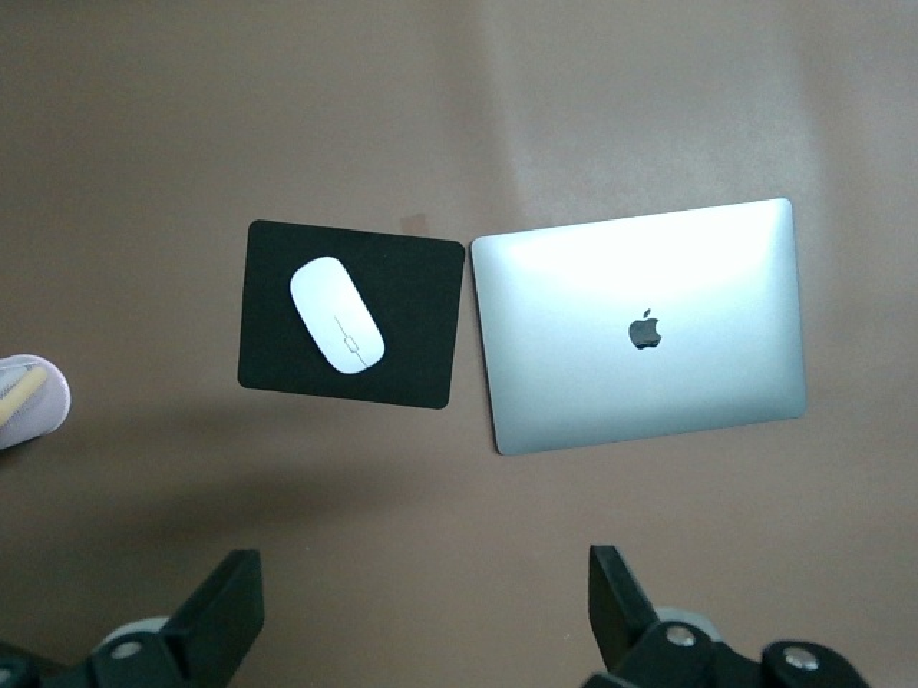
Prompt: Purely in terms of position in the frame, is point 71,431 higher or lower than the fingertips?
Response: higher

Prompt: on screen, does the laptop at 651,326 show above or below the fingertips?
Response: above

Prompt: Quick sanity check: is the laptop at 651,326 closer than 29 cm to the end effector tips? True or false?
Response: false

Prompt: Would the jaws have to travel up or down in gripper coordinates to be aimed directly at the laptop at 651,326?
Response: up

